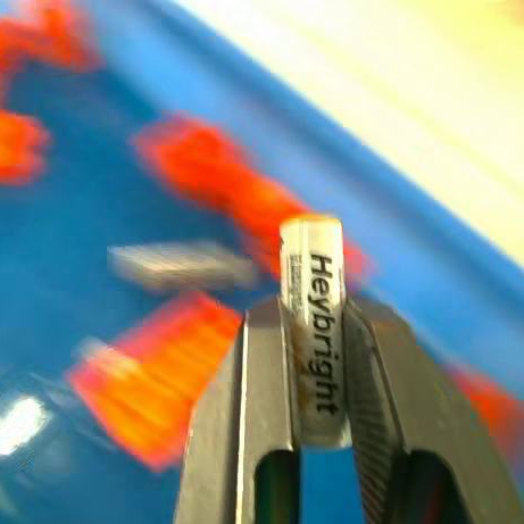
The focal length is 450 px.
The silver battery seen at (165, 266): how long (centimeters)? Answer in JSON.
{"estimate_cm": 6}

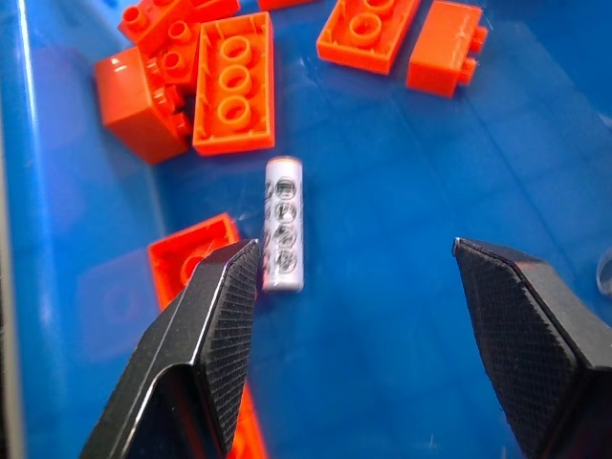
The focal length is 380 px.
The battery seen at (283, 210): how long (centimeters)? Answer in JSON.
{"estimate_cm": 5}

